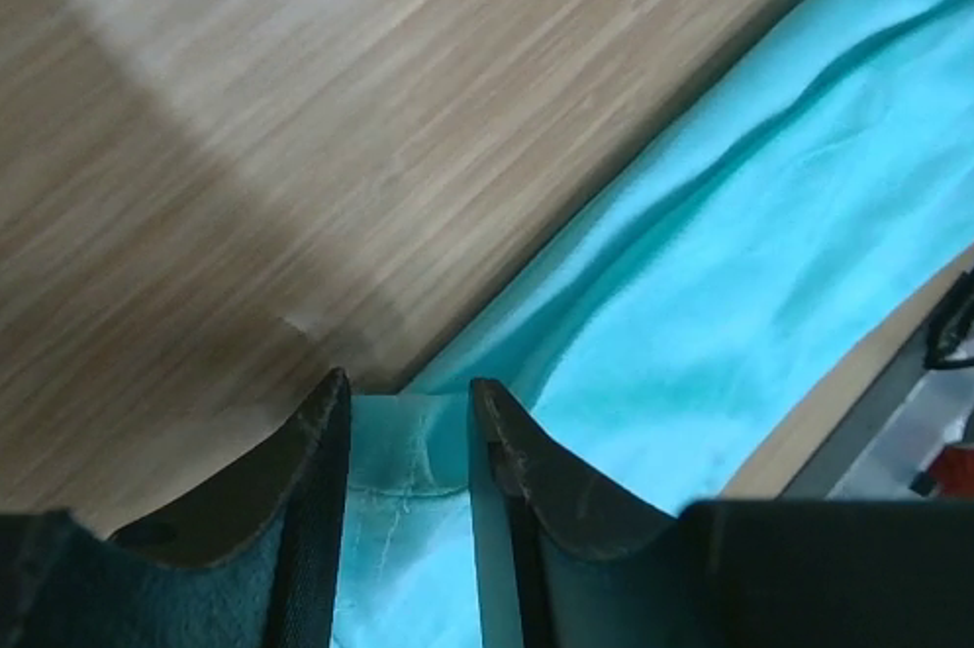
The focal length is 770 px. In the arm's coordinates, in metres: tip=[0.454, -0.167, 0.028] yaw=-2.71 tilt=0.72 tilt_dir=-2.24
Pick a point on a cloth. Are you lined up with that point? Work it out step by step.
Cloth: at (869, 139)
Spot straight below the gripper: (374, 353)
Error right in the picture ≈ 0.179 m
Error up in the picture ≈ 0.007 m
Picture right, in the arm's axes = (cos(yaw), sin(yaw)) = (cos(-2.71), sin(-2.71)) = (-0.908, -0.418)
Picture up, in the arm's axes = (-sin(yaw), cos(yaw)) = (0.418, -0.908)
Move = error right * picture right + error up * picture up = 0.179 * (-0.908, -0.418) + 0.007 * (0.418, -0.908) = (-0.160, -0.081) m
New position = tip + move = (0.454, -0.167) + (-0.160, -0.081) = (0.294, -0.248) m
Length of the move = sqrt((-0.160)^2 + (-0.081)^2) = 0.179 m
Lined up (within 0.02 m)? 0.179 >= 0.02, so no
